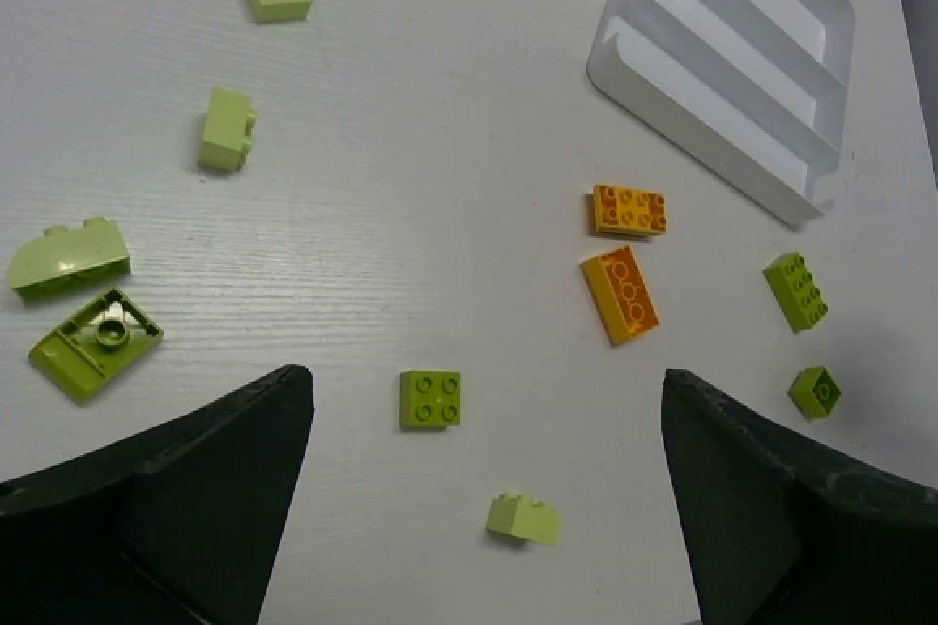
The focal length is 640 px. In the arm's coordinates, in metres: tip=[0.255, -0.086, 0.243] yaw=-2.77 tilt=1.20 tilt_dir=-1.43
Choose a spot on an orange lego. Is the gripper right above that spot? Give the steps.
Orange lego: pixel (624, 305)
Spot straight below the gripper: (277, 433)
Gap right in the picture ~ 0.227 m
Gap up in the picture ~ 0.098 m
Picture right, in the arm's axes = (cos(yaw), sin(yaw)) = (cos(-2.77), sin(-2.77)) = (-0.932, -0.363)
Picture up, in the arm's axes = (-sin(yaw), cos(yaw)) = (0.363, -0.932)
Move = gap right * picture right + gap up * picture up = 0.227 * (-0.932, -0.363) + 0.098 * (0.363, -0.932) = (-0.176, -0.174) m
Target = tip + move = (0.255, -0.086) + (-0.176, -0.174) = (0.079, -0.260) m
Length of the move = sqrt((-0.176)**2 + (-0.174)**2) = 0.247 m
Lined up (within 0.02 m)? 0.247 >= 0.02, so no
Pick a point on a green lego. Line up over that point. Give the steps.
Green lego: pixel (109, 332)
Spot straight below the gripper: (277, 433)
Gap right in the picture ~ -0.084 m
Gap up in the picture ~ 0.043 m
Picture right, in the arm's axes = (cos(yaw), sin(yaw)) = (cos(-2.77), sin(-2.77)) = (-0.932, -0.363)
Picture up, in the arm's axes = (-sin(yaw), cos(yaw)) = (0.363, -0.932)
Move = gap right * picture right + gap up * picture up = -0.084 * (-0.932, -0.363) + 0.043 * (0.363, -0.932) = (0.094, -0.010) m
Target = tip + move = (0.255, -0.086) + (0.094, -0.010) = (0.349, -0.096) m
Length of the move = sqrt(0.094**2 + (-0.010)**2) = 0.095 m
Lined up before moving (within 0.02 m)? 0.095 >= 0.02, so no
